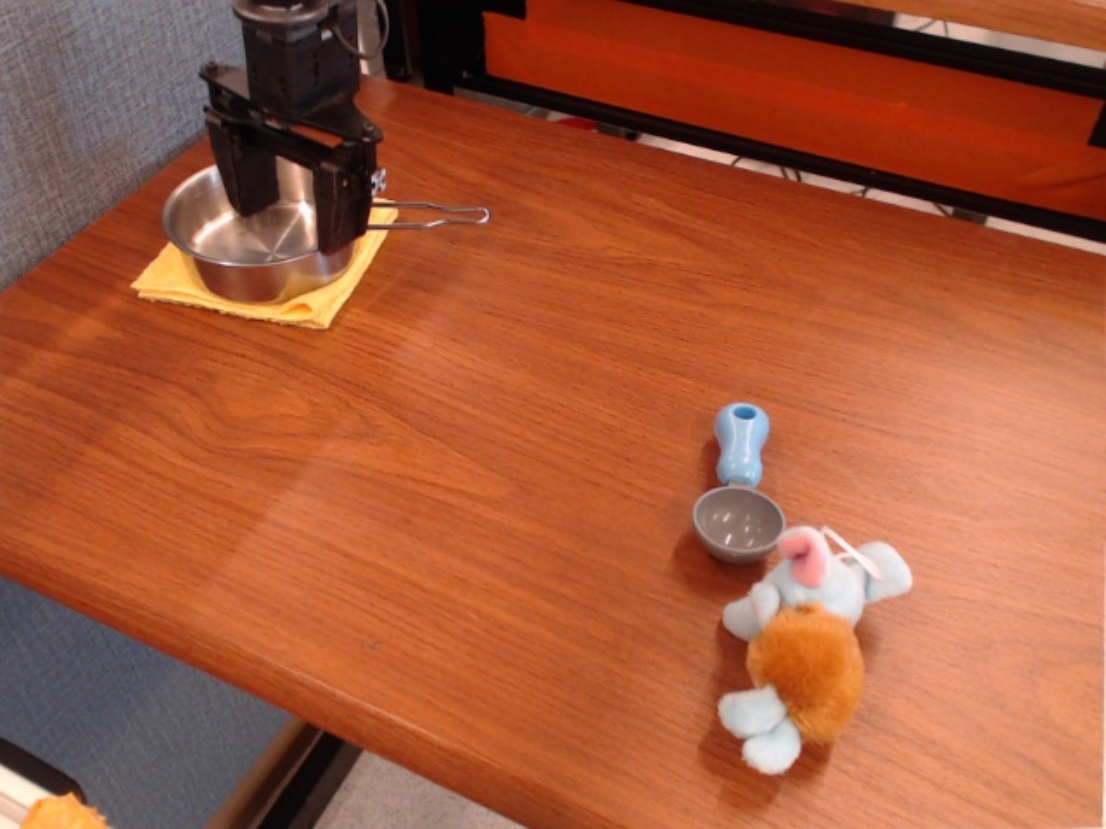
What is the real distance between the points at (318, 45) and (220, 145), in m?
0.075
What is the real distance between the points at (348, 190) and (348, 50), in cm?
6.3
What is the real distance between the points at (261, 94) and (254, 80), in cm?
0.6
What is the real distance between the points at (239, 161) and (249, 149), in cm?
0.8
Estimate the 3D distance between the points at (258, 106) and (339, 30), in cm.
4.9
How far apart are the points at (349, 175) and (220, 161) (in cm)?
7.5
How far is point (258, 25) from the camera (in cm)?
43.1
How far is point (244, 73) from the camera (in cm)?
48.9
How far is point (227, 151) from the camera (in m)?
0.493
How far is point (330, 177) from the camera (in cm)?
46.7
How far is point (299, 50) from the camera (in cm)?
44.5
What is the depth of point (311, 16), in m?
0.435
